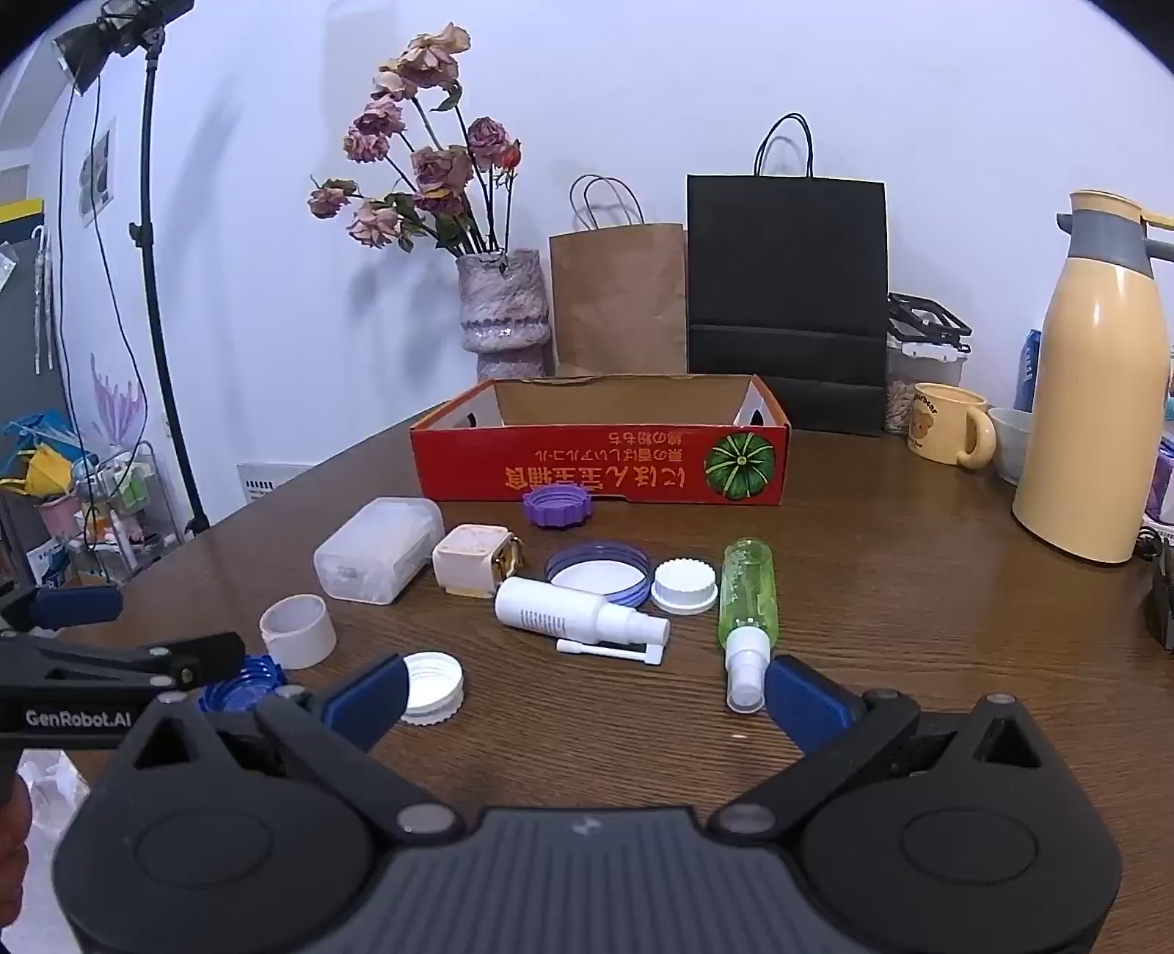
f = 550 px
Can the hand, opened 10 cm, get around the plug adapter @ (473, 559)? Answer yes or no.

Yes.

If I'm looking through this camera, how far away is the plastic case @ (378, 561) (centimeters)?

33.8 cm.

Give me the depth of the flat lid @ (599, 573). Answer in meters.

0.363 m.

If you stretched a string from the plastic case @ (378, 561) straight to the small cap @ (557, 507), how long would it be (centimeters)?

14.6 cm.

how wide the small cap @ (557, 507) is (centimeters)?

5.4 cm.

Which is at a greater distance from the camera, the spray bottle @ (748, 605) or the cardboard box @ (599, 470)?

The cardboard box.

